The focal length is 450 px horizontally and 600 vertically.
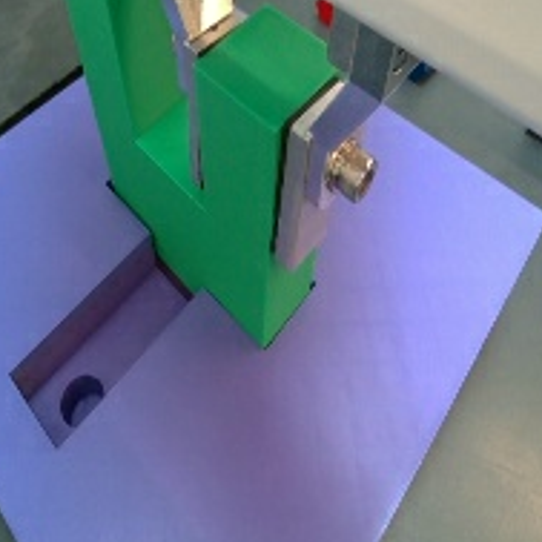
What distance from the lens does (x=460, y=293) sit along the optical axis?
19.7 centimetres

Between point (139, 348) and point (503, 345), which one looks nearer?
point (139, 348)

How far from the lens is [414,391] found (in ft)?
0.575

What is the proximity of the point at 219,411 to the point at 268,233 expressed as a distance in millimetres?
57

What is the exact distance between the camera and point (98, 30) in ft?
0.511

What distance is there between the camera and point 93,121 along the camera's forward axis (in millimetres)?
235

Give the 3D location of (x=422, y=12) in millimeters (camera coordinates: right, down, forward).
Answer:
(22, -28, 68)

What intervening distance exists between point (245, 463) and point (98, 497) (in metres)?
0.051

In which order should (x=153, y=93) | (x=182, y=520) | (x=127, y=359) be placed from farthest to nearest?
(x=127, y=359) → (x=153, y=93) → (x=182, y=520)

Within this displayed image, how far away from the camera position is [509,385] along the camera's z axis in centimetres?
24.0

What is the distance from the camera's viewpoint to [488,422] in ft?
0.753

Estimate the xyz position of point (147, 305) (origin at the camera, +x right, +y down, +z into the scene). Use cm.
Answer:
(-5.9, 1.2, 21.0)

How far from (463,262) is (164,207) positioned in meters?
0.131

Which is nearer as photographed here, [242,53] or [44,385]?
[242,53]

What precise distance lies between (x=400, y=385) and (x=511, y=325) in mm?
116

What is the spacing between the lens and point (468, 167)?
234 mm

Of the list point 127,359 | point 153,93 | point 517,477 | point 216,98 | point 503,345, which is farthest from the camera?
point 503,345

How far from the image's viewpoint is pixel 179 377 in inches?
6.72

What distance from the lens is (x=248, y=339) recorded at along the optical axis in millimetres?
181

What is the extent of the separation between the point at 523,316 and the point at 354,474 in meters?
0.153

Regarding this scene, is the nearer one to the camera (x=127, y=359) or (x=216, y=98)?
(x=216, y=98)

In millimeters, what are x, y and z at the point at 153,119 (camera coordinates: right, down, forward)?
(-48, -46, 180)

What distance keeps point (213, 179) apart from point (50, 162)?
0.392 ft
